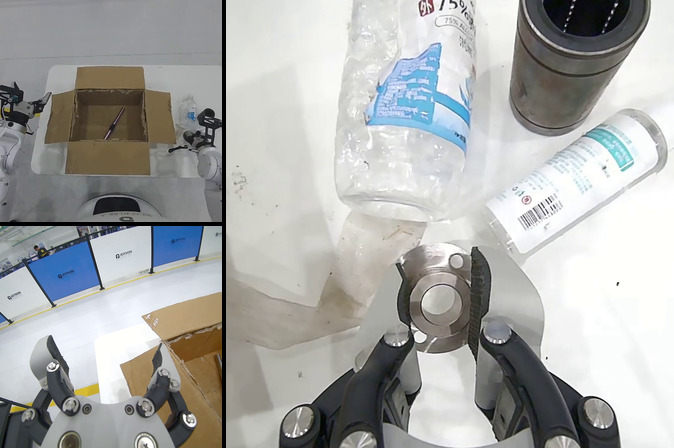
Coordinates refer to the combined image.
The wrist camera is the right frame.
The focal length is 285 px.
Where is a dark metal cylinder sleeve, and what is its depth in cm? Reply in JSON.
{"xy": [576, 47], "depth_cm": 10.3}
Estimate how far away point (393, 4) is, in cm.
14.0
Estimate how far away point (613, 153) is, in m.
0.13
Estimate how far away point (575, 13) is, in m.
0.13
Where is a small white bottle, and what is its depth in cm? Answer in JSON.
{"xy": [582, 183], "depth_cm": 13.5}
